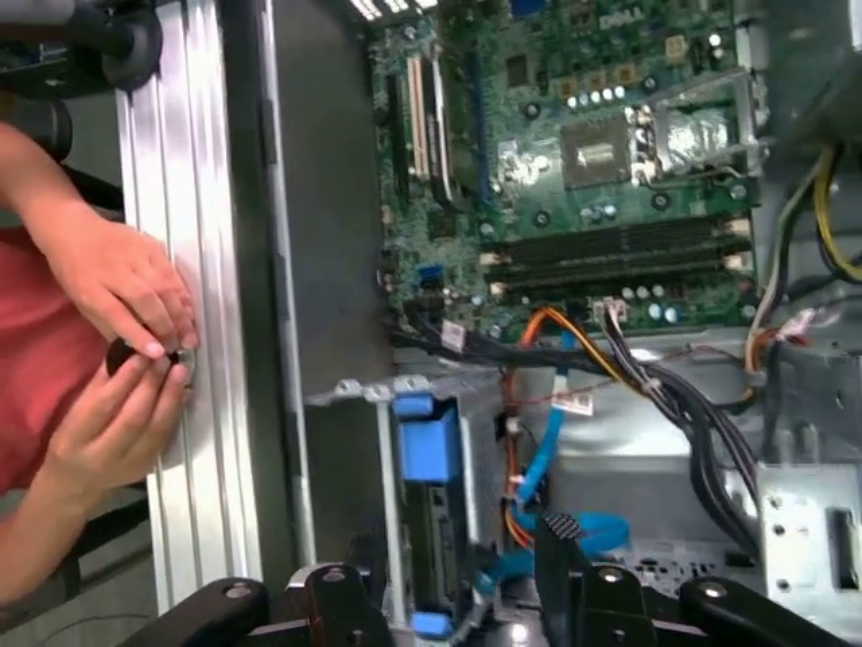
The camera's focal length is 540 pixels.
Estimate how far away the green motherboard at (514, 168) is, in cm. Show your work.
Physical size ≈ 24.3 cm
Opposite edges: (379, 174), (743, 158)
Size in pixels = √((743 − 379)² + (174 − 158)²) = 364 px
Depth = focal length × physical size ÷ size in pixels = 540 × 24.3 ÷ 364 = 36.0 cm
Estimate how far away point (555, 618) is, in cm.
12.0
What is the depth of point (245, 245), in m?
0.262
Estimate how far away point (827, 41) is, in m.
0.206
